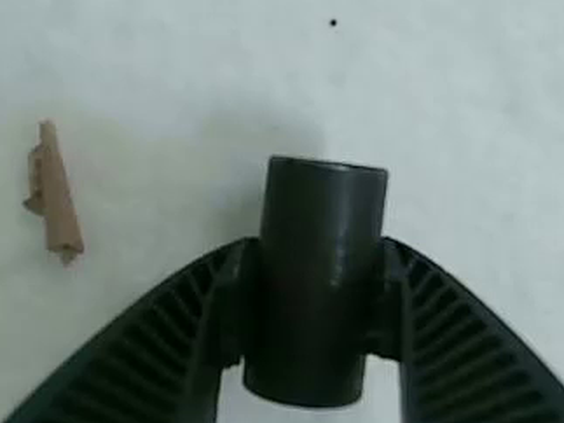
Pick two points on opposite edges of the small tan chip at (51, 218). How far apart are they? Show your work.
True size ≈ 1.9 cm
Opposite edges: (34, 147), (63, 262)
Apparent size = √((63 - 34)² + (262 - 147)²) = 119 px
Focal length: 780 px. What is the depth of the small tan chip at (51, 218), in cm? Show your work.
Depth = focal length × true size / apparent size = 780 × 1.9 / 119 = 12.5 cm
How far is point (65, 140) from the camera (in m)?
0.125
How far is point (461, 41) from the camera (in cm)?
12.9
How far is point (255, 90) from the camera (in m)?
0.127
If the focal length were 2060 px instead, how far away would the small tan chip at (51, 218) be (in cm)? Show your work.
Depth = focal length × true size / apparent size = 2060 × 1.9 / 119 = 32.9 cm
